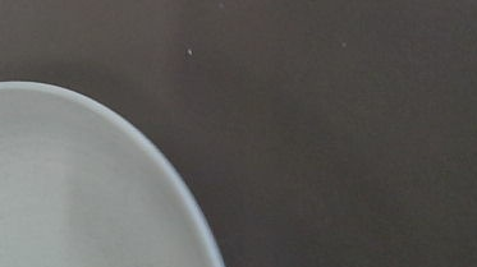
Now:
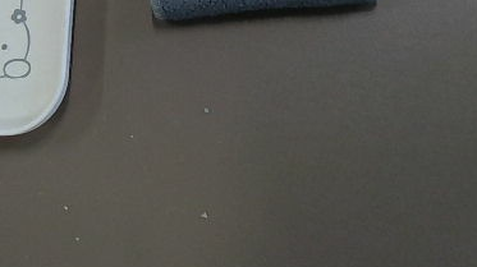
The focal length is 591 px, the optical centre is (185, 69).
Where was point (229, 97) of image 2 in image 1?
out of view
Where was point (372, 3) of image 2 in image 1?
out of view
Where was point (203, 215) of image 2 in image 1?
out of view
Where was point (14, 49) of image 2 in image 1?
out of view
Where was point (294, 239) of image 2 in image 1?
out of view
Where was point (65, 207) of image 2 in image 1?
out of view
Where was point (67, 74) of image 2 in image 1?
out of view
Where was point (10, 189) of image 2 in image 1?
out of view
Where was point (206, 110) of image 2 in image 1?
out of view
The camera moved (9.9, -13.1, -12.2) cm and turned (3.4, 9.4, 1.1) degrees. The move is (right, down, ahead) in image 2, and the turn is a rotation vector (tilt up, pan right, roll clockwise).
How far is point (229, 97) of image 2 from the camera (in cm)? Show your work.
Match in image 1: out of view, so can't triangulate
Estimated depth ≈ 31.9 cm
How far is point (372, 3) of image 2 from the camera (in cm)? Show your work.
Match in image 1: out of view, so can't triangulate
Estimated depth ≈ 30.9 cm
